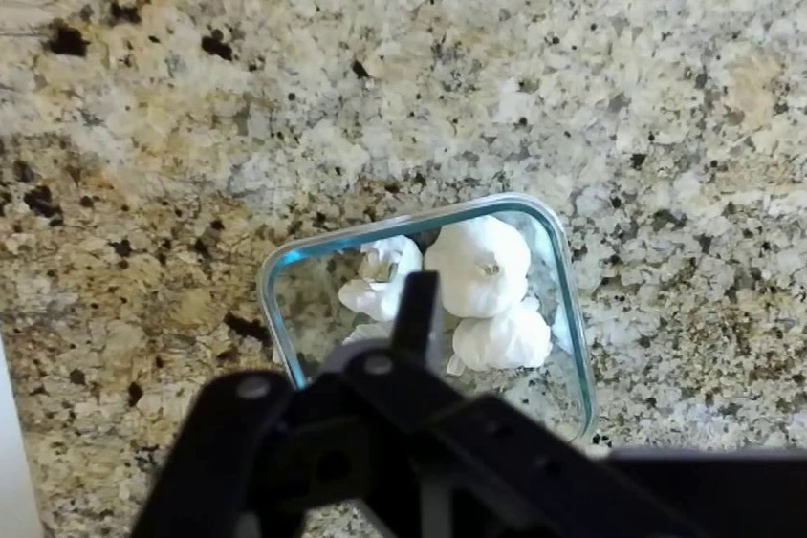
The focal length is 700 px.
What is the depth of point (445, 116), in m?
0.402
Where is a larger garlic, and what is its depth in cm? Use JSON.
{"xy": [501, 341], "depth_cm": 40.2}
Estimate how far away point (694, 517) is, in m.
0.080
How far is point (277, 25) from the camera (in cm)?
38.0
